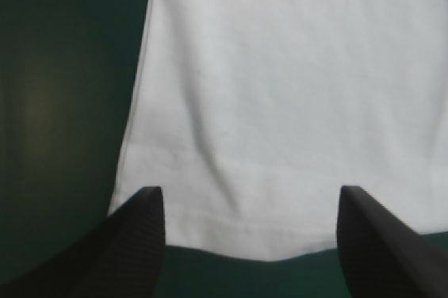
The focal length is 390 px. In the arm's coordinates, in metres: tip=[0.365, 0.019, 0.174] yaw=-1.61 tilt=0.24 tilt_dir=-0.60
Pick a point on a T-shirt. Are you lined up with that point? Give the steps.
T-shirt: at (317, 82)
Where the gripper would land: (231, 145)
Gap right in the image ≈ 0.047 m
Gap up in the image ≈ 0.032 m
Image right, in the arm's axes = (cos(yaw), sin(yaw)) = (cos(-1.61), sin(-1.61)) = (-0.039, -0.999)
Image up, in the arm's axes = (-sin(yaw), cos(yaw)) = (0.999, -0.039)
Move = gap right × image right + gap up × image up = 0.047 × (-0.039, -0.999) + 0.032 × (0.999, -0.039) = (0.030, -0.048) m
Target = tip + move = (0.365, 0.019) + (0.030, -0.048) = (0.395, -0.029) m
Distance to move = √(0.030² + (-0.048)²) = 0.057 m
Lined up (within 0.02 m)? 0.057 ≥ 0.02, so no
